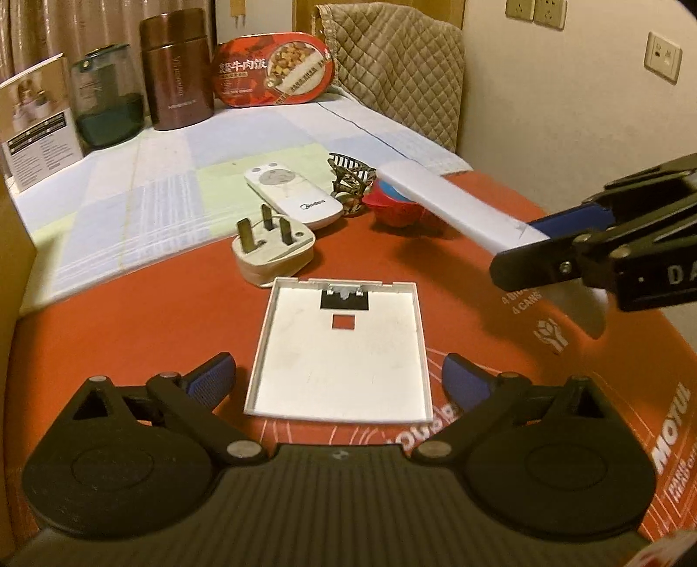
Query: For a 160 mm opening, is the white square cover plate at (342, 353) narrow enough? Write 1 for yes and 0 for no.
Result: 1
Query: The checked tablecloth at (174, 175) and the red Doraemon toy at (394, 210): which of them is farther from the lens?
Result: checked tablecloth
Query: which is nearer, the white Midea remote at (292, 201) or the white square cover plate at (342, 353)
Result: white square cover plate
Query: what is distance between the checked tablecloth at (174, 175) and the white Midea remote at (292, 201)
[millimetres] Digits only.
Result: 169
